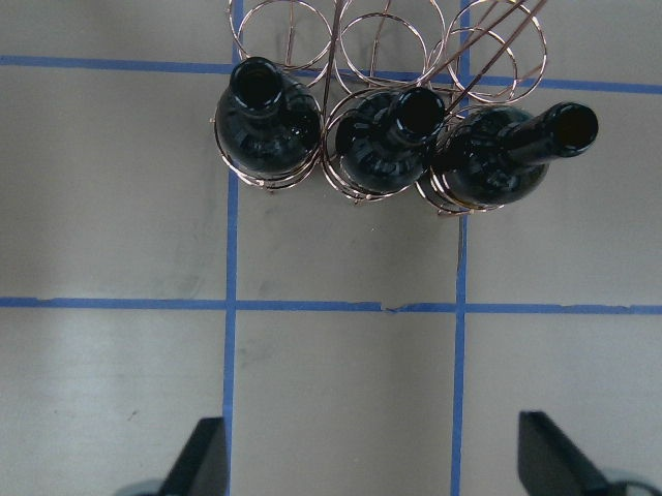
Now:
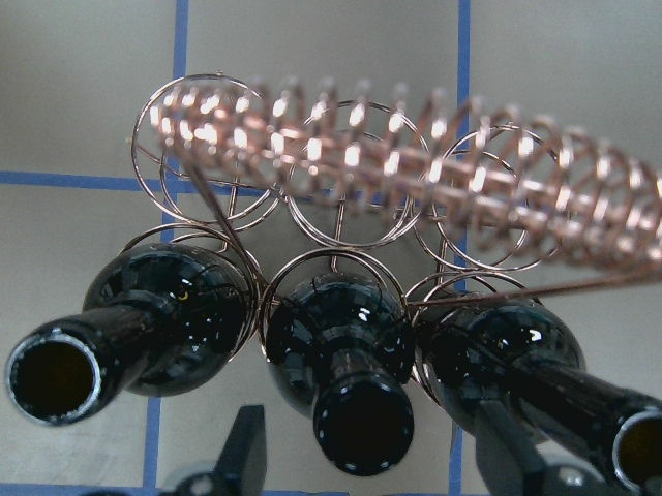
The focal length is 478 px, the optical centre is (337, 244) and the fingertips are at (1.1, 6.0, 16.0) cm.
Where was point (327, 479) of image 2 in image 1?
[364, 292]
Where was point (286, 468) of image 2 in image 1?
[333, 285]
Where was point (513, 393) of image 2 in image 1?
[502, 153]
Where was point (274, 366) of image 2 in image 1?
[343, 157]
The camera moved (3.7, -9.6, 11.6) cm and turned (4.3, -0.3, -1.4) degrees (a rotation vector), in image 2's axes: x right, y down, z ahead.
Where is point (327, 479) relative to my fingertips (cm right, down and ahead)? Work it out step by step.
In image 1: (364, 292)
Lens distortion: small
Corrected for the turn = (364, 292) rotated by (-4.3, 0.3, 1.4) degrees = (365, 329)
Shift in y = 329 - 479 = -150 px
Pixels from centre = 329 - 244 = 85 px
Depth = (focal length * move down - pixels from centre * move ahead) / shift = (478 * (-9.6) - 85 * 11.6) / (-150) = (-4588.8 - 986) / (-150) = -5574.8 / (-150) = 37.2 cm
Right of the camera = (x - centre x) * depth / focal length = (327 - 337) * 37.2 / 478 = -0.8 cm
Down from the camera = (y - centre y) * depth / focal length = (479 - 244) * 37.2 / 478 = 18.3 cm
From the fingertips = (right, down, depth) - fingertips = (-0.8, 18.3, 37.2) - (1.1, 6.0, 16.0) = (-1.9, 12.3, 21.2) cm
Between the fingers? no
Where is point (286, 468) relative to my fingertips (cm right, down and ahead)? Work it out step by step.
In image 1: (333, 285)
Lens distortion: small
Corrected for the turn = (333, 285) rotated by (-4.3, 0.3, 1.4) degrees = (334, 321)
Shift in y = 321 - 468 = -147 px
Pixels from centre = 321 - 244 = 77 px
Depth = (focal length * move down - pixels from centre * move ahead) / shift = (478 * (-9.6) - 77 * 11.6) / (-147) = (-4588.8 - 893.2) / (-147) = -5482 / (-147) = 37.3 cm
Right of the camera = (x - centre x) * depth / focal length = (286 - 337) * 37.3 / 478 = -4.0 cm
Down from the camera = (y - centre y) * depth / focal length = (468 - 244) * 37.3 / 478 = 17.5 cm
From the fingertips = (right, down, depth) - fingertips = (-4.0, 17.5, 37.3) - (1.1, 6.0, 16.0) = (-5.1, 11.5, 21.3) cm
Between the fingers? no
